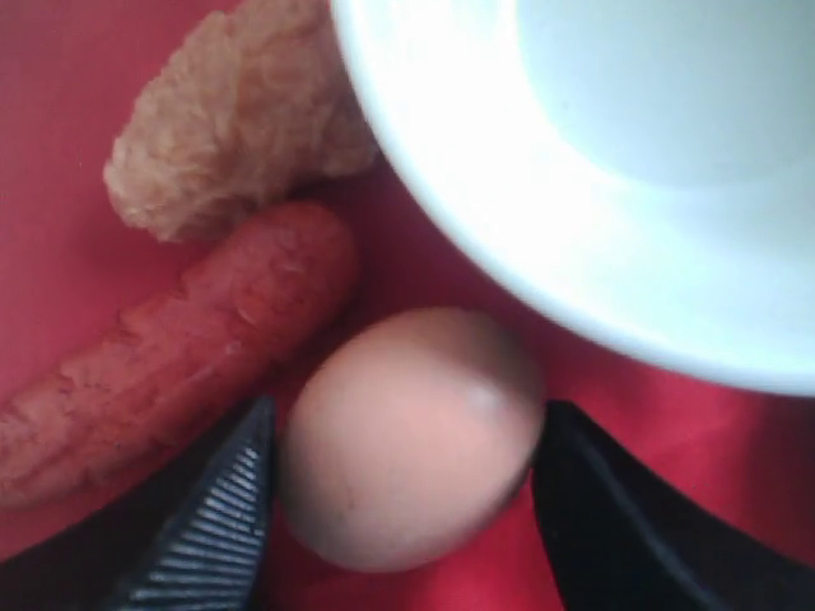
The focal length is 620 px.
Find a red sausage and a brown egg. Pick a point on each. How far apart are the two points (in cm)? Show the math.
Red sausage: at (191, 349), depth ≈ 12.0 cm
Brown egg: at (411, 433), depth ≈ 10.2 cm
Offset in the image plane ≈ 4.3 cm
Depth offset = 12.0 - 10.2 = 1.8 cm
Total distance = sqrt(offset in the image plane^2 + depth offset^2) = sqrt(4.3^2 + 1.8^2) = 4.7 cm
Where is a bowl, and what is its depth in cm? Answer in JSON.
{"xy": [609, 153], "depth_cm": 12.2}
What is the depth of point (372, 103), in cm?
8.5
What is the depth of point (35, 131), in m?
0.15
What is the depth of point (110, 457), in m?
0.13
